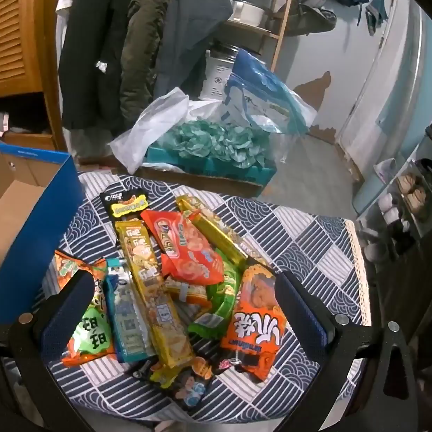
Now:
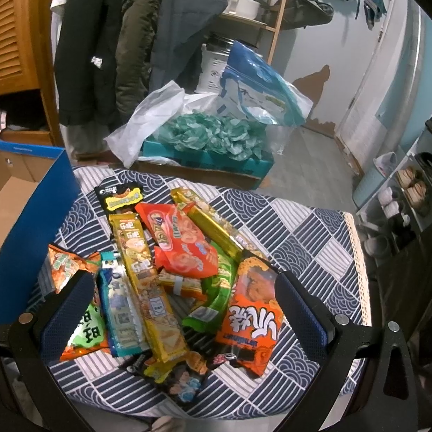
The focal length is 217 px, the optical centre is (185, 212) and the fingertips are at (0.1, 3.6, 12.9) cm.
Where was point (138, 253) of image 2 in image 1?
[145, 261]
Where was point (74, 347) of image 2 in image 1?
[80, 353]
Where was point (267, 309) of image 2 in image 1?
[270, 315]
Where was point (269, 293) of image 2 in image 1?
[272, 299]
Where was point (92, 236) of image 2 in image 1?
[97, 242]
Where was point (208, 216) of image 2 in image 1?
[213, 224]
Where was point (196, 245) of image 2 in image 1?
[202, 253]
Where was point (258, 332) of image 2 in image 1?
[262, 338]
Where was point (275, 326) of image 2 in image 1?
[278, 332]
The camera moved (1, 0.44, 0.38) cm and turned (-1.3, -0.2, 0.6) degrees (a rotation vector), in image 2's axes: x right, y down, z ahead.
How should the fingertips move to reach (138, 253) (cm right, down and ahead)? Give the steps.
Same point in image 1: (145, 261)
Lens distortion: small
Corrected for the turn = (145, 261) rotated by (1.3, 0.2, -0.6) degrees = (146, 256)
Parallax in x = 146 - 138 = 8 px, too small to triangulate
Estimated depth ≈ 27.7 cm
Right of the camera ≈ -6.1 cm
Down from the camera ≈ 5.5 cm
Offset = (right, down, depth) - fingertips = (-6.1, 5.5, 27.7) - (0.1, 3.6, 12.9) = (-6.2, 1.9, 14.8) cm
Would closing now pinch that exact spot? no
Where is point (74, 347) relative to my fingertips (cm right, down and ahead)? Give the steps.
Same point in image 1: (80, 353)
Lens distortion: too large to triangulate
Estimated depth ≈ 19.9 cm
Right of the camera ≈ -13.5 cm
Down from the camera ≈ 16.4 cm
Offset = (right, down, depth) - fingertips = (-13.5, 16.4, 19.9) - (0.1, 3.6, 12.9) = (-13.6, 12.8, 7.0) cm
Would closing now pinch that exact spot? no
